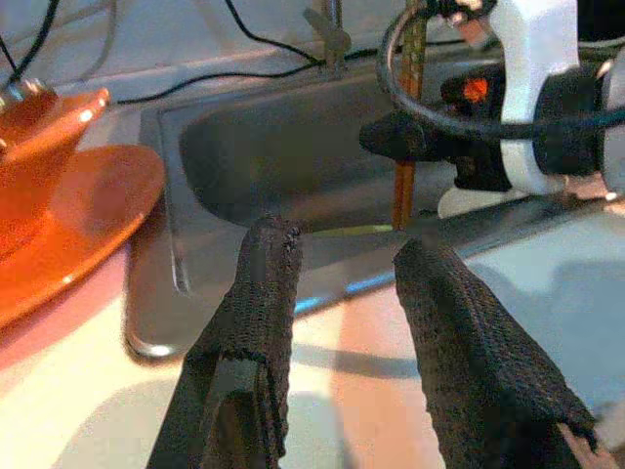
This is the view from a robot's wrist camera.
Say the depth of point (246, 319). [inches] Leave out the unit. 2.7
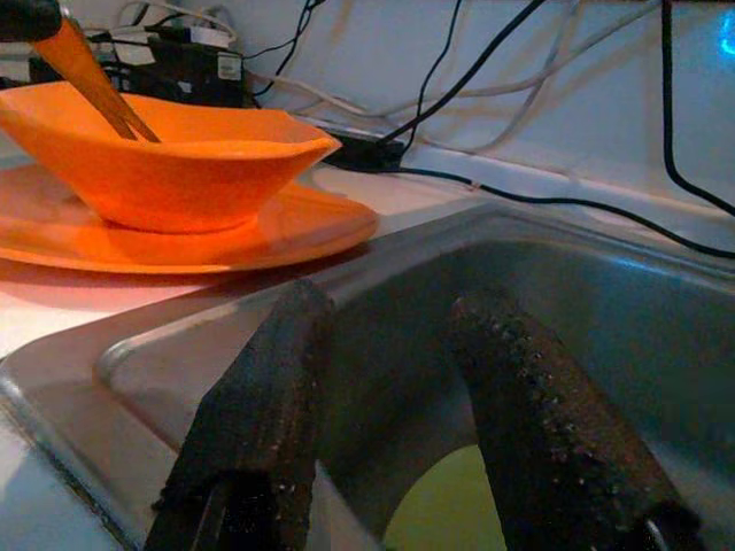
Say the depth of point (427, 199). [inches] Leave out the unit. 18.0
